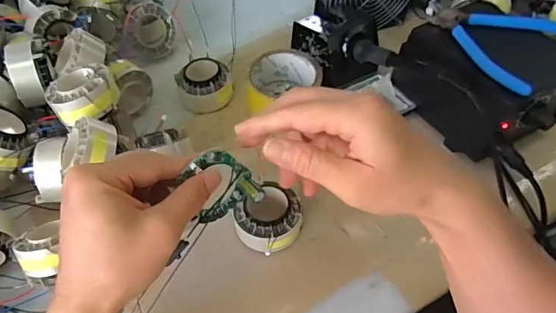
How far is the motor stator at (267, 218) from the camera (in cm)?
40.6
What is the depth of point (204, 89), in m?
0.492
